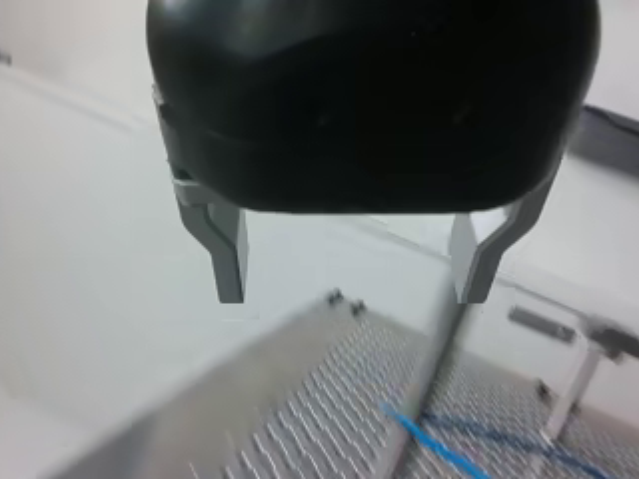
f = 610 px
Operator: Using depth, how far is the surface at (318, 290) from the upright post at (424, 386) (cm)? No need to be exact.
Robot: 102 centimetres
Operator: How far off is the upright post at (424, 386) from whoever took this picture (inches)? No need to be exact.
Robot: 9 inches
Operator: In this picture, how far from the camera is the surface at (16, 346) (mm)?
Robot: 1451 millimetres
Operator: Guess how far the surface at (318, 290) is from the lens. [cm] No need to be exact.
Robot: 124 centimetres
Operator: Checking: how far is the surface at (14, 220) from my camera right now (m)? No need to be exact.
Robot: 1.42 metres
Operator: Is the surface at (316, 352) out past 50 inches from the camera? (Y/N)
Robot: N
